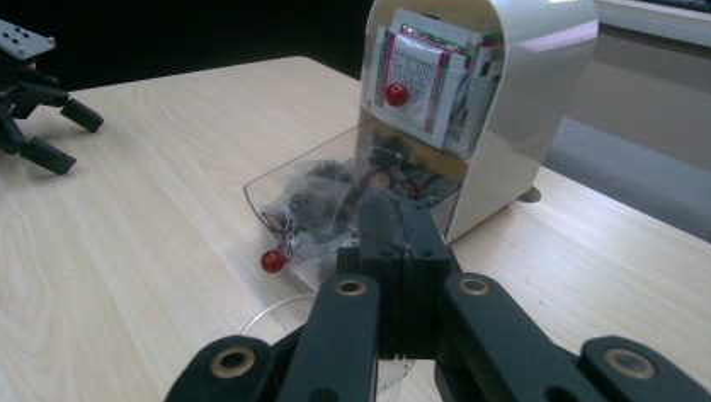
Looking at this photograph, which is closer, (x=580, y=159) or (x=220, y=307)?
(x=220, y=307)

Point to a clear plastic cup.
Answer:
(273, 312)

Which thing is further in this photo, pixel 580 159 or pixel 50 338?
pixel 580 159

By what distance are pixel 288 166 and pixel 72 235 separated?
197 millimetres

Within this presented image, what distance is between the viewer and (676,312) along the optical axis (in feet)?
1.02

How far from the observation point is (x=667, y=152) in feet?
4.09

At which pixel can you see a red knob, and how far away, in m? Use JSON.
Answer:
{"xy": [273, 259], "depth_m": 0.268}

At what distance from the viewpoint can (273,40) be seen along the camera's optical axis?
85.0 cm

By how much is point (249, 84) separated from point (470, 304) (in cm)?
63.0

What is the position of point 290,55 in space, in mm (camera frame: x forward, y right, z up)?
(891, -158, 352)

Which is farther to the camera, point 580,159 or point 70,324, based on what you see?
point 580,159

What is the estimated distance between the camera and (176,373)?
233 millimetres

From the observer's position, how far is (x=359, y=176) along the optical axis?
1.033 ft

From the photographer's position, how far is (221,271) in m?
0.30

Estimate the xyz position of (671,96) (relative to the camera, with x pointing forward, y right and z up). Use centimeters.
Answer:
(118.1, 101.3, 33.6)

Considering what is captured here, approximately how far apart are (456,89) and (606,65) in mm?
1345

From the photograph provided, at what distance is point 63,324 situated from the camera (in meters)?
0.25

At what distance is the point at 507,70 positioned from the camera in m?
0.23

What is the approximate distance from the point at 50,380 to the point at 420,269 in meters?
0.26

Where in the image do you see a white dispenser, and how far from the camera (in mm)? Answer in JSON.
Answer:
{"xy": [521, 91], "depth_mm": 259}
